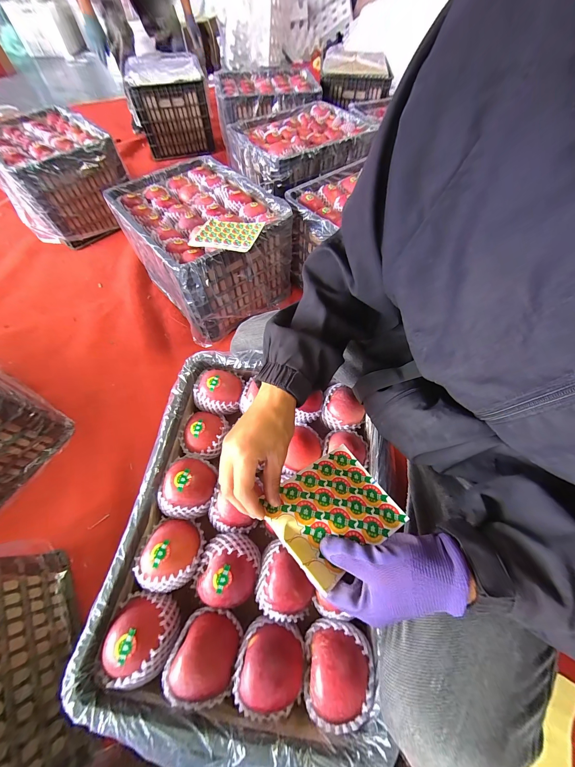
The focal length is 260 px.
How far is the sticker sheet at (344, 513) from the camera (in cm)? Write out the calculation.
Edges: (288, 553), (373, 478)
Physical span ~ 13.3 cm
Span in pixels = sqrt((373 - 288)**2 + (553 - 478)**2) = 113 px
Distance = focal length * physical span / span in pixels = 260 * 13.3 / 113 = 30.6 cm
